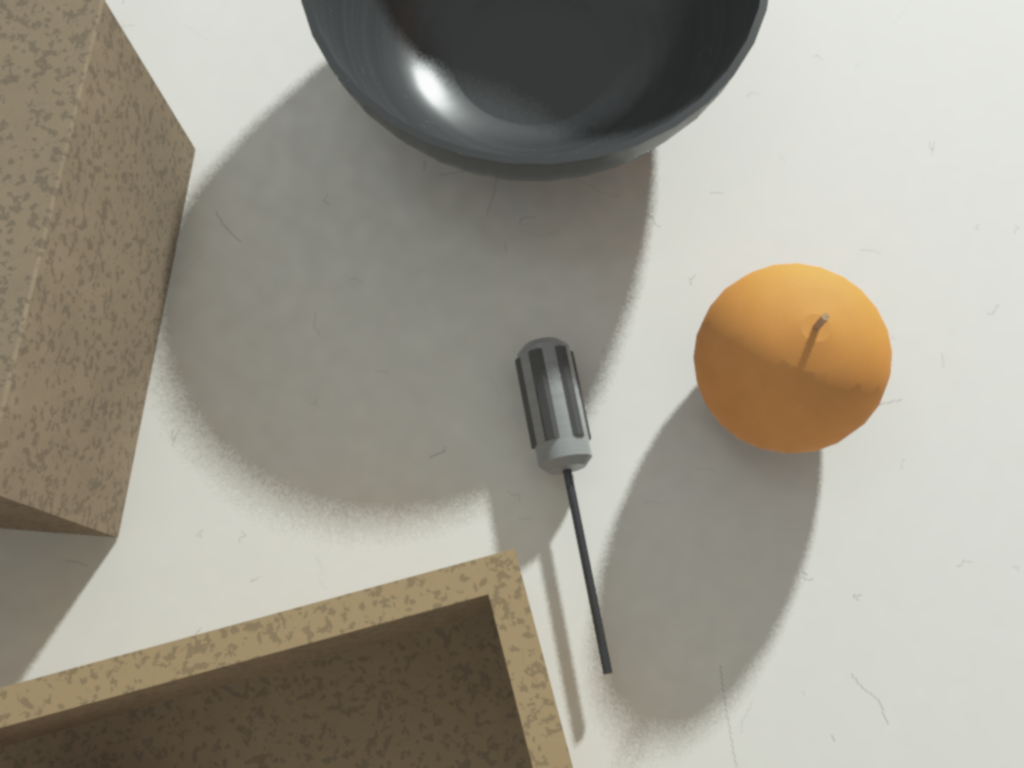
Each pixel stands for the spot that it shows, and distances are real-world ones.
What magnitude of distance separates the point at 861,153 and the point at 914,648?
0.661 ft

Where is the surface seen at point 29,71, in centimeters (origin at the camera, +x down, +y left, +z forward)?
(-10.0, 15.5, 30.5)

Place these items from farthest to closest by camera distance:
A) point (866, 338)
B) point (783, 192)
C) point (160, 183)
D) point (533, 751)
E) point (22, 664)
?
1. point (783, 192)
2. point (160, 183)
3. point (22, 664)
4. point (866, 338)
5. point (533, 751)

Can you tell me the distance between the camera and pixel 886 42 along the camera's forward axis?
1.371ft

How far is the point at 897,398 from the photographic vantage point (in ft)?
1.21

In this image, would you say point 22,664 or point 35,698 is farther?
point 22,664

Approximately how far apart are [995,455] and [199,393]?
307mm

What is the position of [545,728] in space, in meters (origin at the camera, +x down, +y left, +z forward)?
(0.096, -0.009, 0.264)

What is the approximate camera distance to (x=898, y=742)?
0.33m

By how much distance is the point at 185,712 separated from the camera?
1.096ft

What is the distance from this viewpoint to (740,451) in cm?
36.4

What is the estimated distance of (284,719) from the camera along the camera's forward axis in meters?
0.33

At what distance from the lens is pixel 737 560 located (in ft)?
1.15

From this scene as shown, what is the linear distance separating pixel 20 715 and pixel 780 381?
24.8 centimetres

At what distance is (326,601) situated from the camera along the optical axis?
0.28 m

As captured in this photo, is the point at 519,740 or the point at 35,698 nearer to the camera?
the point at 35,698

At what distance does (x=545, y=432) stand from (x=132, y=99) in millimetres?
190

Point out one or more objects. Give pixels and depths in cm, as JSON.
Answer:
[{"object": "screwdriver", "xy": [560, 439], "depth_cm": 34.4}]
